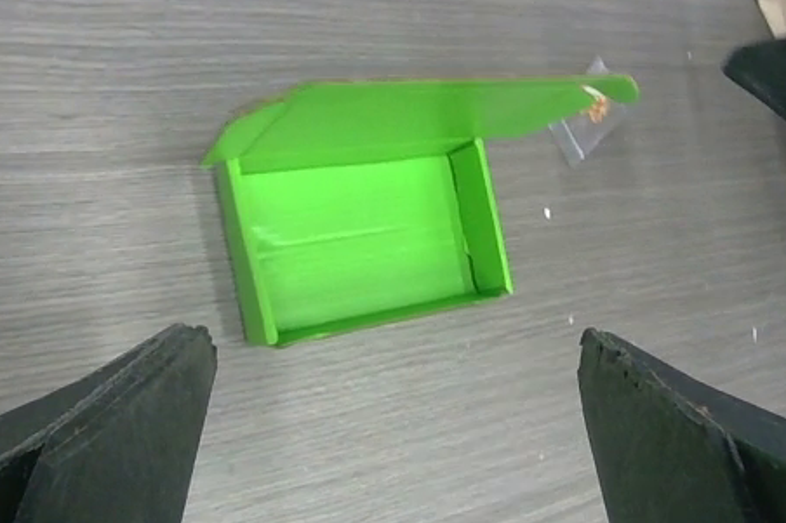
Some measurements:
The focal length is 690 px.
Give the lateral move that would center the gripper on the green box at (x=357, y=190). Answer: 2.1 cm to the left
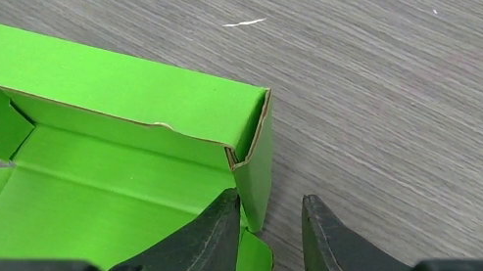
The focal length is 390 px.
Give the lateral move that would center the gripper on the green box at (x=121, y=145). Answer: 7.2 cm to the left
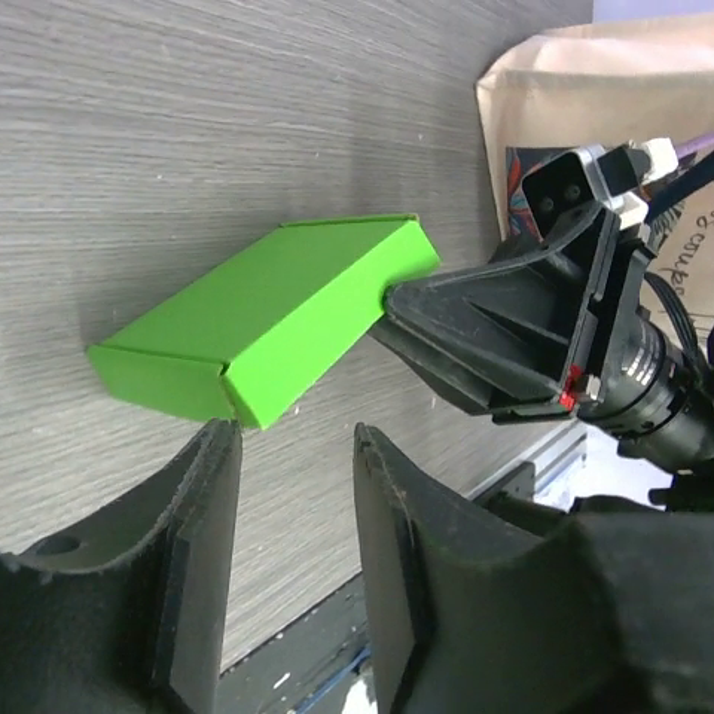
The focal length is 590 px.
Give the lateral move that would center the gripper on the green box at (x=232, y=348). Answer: 2.1 cm to the left
